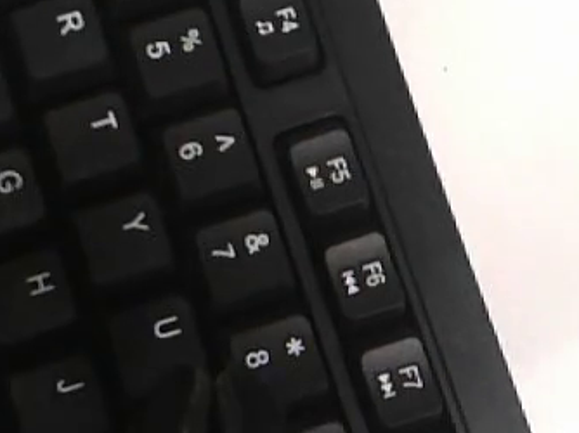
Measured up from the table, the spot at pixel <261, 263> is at 2.0 cm.
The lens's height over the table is 16.8 cm.
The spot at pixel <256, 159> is 1.8 cm above the table.
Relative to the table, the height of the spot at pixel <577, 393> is 0.0 cm.
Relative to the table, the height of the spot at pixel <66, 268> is 1.8 cm.
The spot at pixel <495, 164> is 0.0 cm above the table.
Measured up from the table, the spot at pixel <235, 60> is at 1.7 cm.
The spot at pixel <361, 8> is 1.8 cm above the table.
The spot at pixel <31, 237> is 1.7 cm above the table.
